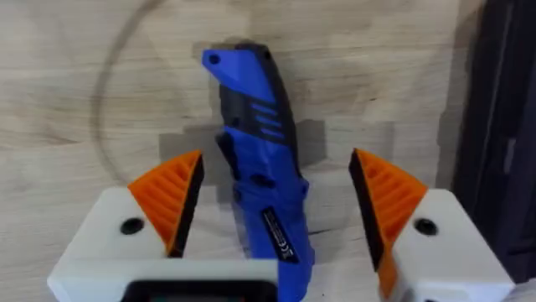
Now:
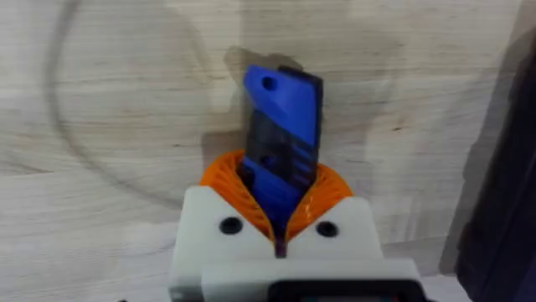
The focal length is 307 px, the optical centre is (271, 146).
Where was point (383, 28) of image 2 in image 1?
[351, 12]
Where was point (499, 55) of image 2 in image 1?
[451, 33]
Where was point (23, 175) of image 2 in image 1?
[55, 146]
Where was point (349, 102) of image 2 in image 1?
[329, 76]
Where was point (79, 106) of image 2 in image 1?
[105, 83]
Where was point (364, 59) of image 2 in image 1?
[338, 38]
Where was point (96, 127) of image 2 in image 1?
[118, 101]
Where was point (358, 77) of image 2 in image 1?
[335, 54]
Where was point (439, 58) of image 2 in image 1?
[400, 36]
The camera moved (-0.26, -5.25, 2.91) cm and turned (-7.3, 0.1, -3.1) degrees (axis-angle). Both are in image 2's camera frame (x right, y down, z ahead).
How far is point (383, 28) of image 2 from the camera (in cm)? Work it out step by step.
Same point in image 1: (351, 12)
Lens distortion: small
Without the rotation = (351, 12) rotated by (7.3, -0.1, 3.1) degrees = (364, -33)
Parallax in y = -33 - 28 = -61 px
Pixels from centre = -33 - 146 = -179 px
Depth = (focal length * move down - pixels from centre * move ahead) / parallax = (307 * (-5.25) - (-179) * 2.91) / (-61) = (-1611.75 - (-520.89)) / (-61) = -1090.86 / (-61) = 17.9 cm
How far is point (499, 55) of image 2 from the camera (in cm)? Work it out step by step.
Same point in image 1: (451, 33)
Lens distortion: small
Without the rotation = (451, 33) rotated by (7.3, -0.1, 3.1) degrees = (468, -3)
Parallax in y = -3 - 55 = -58 px
Pixels from centre = -3 - 146 = -149 px
Depth = (focal length * move down - pixels from centre * move ahead) / parallax = (307 * (-5.25) - (-149) * 2.91) / (-58) = (-1611.75 - (-433.59)) / (-58) = -1178.16 / (-58) = 20.3 cm
